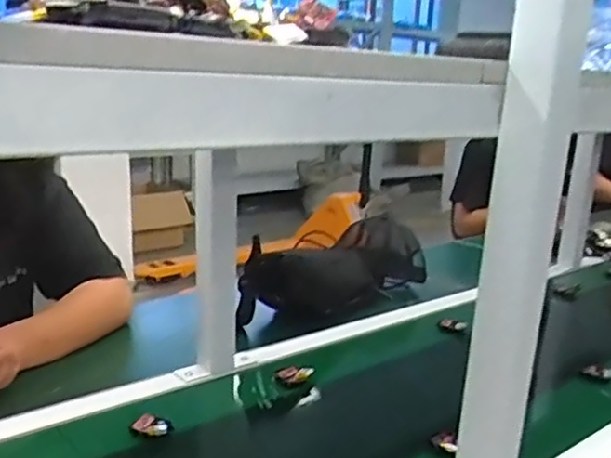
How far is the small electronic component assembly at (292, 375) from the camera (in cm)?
93.0
